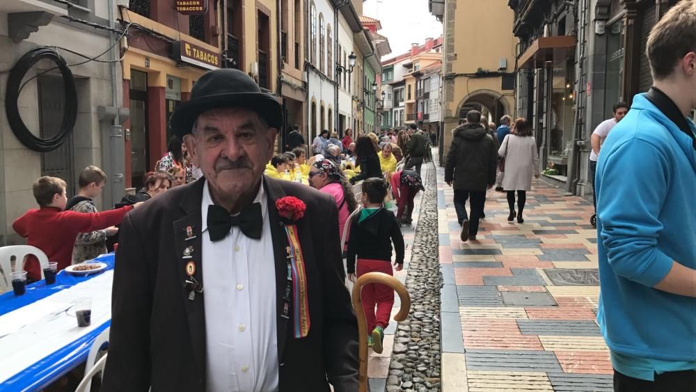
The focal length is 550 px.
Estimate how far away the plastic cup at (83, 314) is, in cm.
282.6
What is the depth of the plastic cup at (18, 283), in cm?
333.6
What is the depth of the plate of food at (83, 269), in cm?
384.0
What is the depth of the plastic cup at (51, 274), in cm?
360.0
